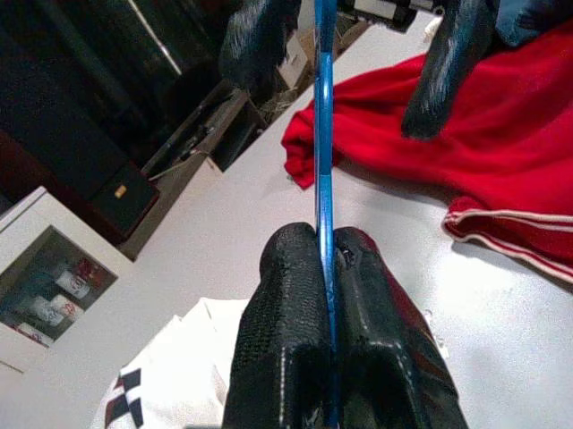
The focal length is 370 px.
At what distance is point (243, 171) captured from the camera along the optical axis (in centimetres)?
70.1

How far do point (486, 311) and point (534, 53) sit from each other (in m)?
0.321

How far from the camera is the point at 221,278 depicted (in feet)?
1.500

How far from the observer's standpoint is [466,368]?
21.1 centimetres

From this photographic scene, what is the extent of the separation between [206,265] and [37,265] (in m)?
0.672

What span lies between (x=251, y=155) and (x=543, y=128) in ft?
1.720

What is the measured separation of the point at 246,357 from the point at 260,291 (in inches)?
0.58

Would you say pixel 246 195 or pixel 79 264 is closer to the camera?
pixel 246 195

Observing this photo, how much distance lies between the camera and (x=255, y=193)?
59.4 cm

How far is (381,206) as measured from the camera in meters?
0.373

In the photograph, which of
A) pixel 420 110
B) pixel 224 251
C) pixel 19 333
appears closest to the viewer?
pixel 420 110

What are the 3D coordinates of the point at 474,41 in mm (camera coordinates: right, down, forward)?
(62, -59, 121)

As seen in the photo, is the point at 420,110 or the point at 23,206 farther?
the point at 23,206

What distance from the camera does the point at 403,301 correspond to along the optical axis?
2.66 inches

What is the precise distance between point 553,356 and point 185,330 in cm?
28.1

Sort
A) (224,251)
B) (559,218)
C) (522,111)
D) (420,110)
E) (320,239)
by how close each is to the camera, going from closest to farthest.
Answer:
(320,239) → (420,110) → (559,218) → (522,111) → (224,251)

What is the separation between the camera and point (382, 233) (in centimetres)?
34.2

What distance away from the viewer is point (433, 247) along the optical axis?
29.4 cm

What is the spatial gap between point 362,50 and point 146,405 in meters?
0.818

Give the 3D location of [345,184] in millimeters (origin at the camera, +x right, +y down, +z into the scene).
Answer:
(69, -37, 450)

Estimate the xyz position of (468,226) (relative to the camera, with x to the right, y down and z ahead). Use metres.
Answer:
(0.137, 0.009, 0.276)

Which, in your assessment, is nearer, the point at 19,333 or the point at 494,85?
the point at 494,85

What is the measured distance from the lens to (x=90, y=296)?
1.028m
